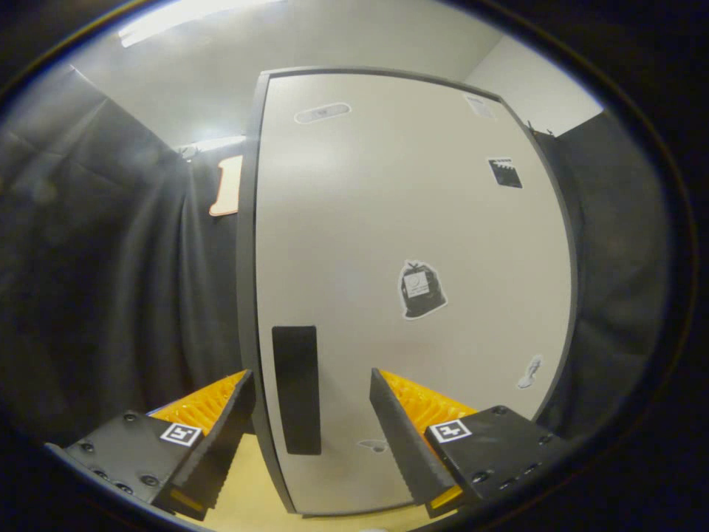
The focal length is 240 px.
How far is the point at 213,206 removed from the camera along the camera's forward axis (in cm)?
76.9

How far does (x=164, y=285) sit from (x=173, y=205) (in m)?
0.368

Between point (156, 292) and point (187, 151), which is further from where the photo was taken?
point (187, 151)

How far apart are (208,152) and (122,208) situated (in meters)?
0.537

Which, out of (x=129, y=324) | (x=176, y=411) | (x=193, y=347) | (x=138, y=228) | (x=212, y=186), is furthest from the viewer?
(x=212, y=186)

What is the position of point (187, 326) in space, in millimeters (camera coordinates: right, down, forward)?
(-577, 244, 673)

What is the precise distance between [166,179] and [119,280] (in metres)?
0.496

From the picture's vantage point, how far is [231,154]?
83.5 cm

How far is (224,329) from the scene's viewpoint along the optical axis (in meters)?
0.696

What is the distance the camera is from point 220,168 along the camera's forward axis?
81.0 cm

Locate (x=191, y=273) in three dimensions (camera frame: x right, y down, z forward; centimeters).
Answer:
(-56.9, 2.6, 71.4)

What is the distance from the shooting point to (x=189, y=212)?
0.759 metres

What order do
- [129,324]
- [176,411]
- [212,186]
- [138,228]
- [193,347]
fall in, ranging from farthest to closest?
1. [212,186]
2. [193,347]
3. [138,228]
4. [129,324]
5. [176,411]

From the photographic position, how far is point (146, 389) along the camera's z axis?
0.417 metres

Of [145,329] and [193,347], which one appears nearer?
[145,329]

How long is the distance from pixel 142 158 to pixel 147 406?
0.951 metres

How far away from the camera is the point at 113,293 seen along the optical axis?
424 mm

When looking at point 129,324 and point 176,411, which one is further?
point 129,324

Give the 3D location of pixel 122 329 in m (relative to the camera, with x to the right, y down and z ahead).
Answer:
(-0.647, 0.204, 0.421)

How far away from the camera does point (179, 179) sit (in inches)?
29.61

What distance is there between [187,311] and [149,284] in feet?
0.597

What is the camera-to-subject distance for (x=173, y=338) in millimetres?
619

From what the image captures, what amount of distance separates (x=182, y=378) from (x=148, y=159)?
0.929m
